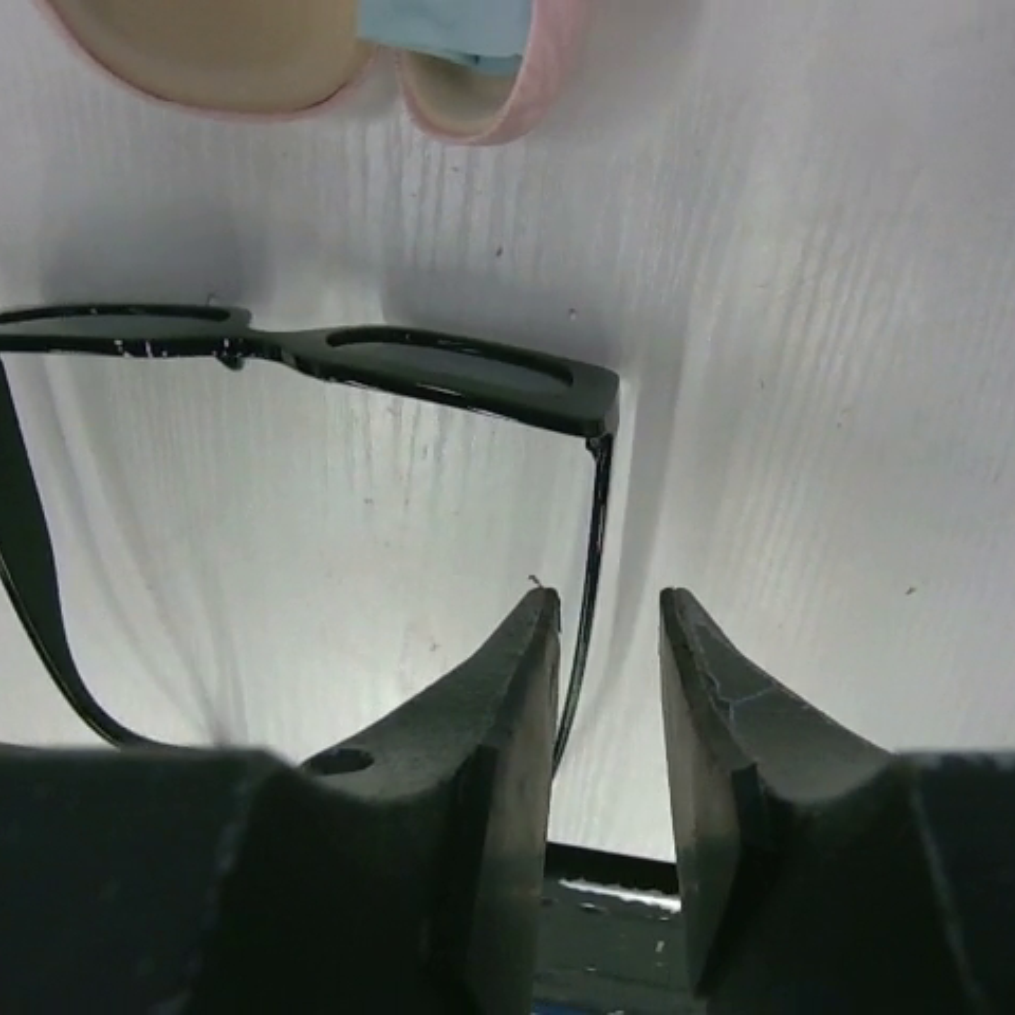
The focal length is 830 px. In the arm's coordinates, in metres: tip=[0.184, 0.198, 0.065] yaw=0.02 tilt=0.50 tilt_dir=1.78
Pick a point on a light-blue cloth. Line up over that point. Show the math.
Light-blue cloth: at (476, 32)
Where the gripper would land: (634, 488)
Gap right in the picture ≈ -0.027 m
Gap up in the picture ≈ 0.096 m
Picture right, in the arm's axes = (cos(yaw), sin(yaw)) = (cos(0.02), sin(0.02)) = (1.000, 0.020)
Picture up, in the arm's axes = (-sin(yaw), cos(yaw)) = (-0.020, 1.000)
Move = gap right × picture right + gap up × picture up = -0.027 × (1.000, 0.020) + 0.096 × (-0.020, 1.000) = (-0.029, 0.095) m
Goal = tip + move = (0.184, 0.198) + (-0.029, 0.095) = (0.155, 0.293) m
Distance to move = √((-0.029)² + 0.095²) = 0.099 m
Lined up before moving (within 0.02 m)? 0.099 ≥ 0.02, so no
